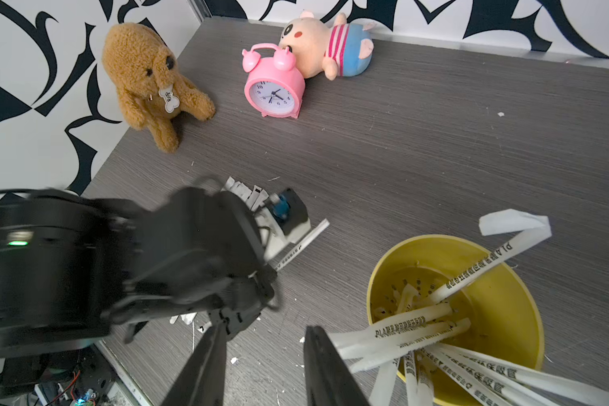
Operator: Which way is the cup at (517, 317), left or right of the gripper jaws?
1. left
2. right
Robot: 2
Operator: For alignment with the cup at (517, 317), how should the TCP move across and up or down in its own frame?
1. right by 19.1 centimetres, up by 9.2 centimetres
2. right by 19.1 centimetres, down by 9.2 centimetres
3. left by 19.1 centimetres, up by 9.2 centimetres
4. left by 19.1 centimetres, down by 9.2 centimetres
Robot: 2
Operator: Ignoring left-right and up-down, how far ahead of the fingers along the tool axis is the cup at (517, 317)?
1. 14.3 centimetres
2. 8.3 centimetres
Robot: 2
